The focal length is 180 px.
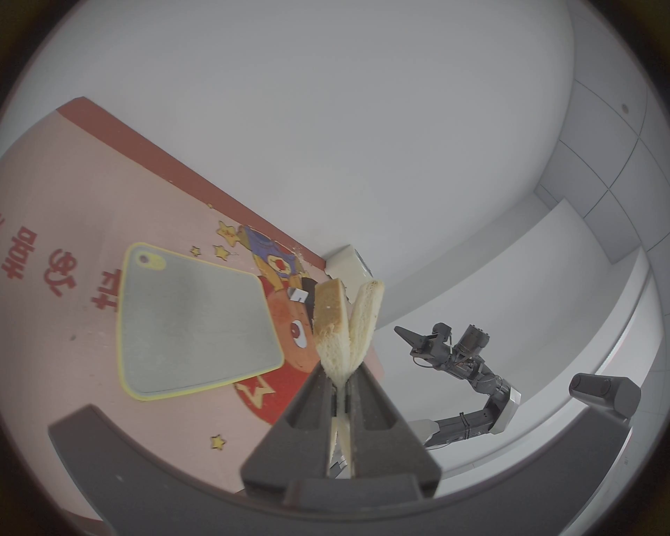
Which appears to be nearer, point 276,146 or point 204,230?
point 204,230

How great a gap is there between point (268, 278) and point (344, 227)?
1.524 feet

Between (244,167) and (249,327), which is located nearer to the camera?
(249,327)

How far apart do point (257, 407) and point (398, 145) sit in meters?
0.783

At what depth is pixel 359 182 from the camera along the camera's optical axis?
24.42 inches

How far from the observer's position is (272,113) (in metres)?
0.337

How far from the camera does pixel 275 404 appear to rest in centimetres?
24.5

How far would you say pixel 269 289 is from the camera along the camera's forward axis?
1.364ft

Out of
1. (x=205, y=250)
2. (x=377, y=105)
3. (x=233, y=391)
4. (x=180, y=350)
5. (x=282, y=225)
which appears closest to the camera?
(x=180, y=350)

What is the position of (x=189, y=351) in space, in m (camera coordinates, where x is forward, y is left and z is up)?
(0.181, 0.188, -0.108)

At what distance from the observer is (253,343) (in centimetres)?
28.5

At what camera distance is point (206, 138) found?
311 millimetres

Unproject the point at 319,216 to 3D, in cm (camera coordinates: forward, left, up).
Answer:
(68.4, 6.5, 19.9)

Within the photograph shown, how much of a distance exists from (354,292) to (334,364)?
0.790m

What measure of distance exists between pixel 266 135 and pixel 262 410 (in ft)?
1.884

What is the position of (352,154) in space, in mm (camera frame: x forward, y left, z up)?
(518, -53, 361)

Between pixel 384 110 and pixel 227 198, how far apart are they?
52.4cm

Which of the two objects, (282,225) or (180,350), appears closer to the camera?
(180,350)

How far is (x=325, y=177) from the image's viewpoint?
556mm

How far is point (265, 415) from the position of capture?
0.708 feet

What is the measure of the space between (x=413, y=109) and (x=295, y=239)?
0.641 m

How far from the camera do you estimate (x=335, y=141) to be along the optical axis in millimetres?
464

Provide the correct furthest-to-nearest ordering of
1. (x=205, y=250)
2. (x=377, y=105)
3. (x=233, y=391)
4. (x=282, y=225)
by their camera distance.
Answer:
(x=282, y=225) > (x=377, y=105) > (x=205, y=250) > (x=233, y=391)
